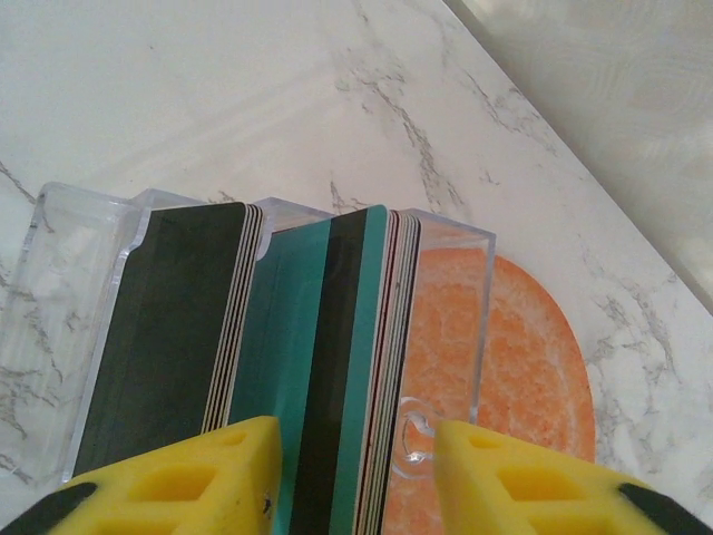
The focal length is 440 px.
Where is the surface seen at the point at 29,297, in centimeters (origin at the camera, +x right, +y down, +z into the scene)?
(-10.4, 0.8, 13.8)

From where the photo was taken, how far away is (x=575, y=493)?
6.4 cm

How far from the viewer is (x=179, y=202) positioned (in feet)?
0.532

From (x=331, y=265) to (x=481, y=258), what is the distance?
0.476 feet

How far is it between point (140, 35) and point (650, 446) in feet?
1.239

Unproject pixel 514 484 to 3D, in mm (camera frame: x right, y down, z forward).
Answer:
(26, 34, 70)

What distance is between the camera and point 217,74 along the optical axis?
17.3 centimetres

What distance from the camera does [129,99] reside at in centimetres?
15.6

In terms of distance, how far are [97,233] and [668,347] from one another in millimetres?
371

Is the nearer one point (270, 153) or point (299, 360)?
point (299, 360)

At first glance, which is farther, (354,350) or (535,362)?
(535,362)

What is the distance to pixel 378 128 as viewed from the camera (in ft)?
0.684

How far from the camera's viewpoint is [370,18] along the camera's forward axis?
8.32 inches

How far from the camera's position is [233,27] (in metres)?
0.177

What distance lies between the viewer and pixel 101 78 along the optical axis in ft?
0.500

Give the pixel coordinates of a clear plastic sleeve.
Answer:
[67,292]

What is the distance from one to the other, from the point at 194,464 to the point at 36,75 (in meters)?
0.144

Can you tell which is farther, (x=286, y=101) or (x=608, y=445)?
(x=608, y=445)
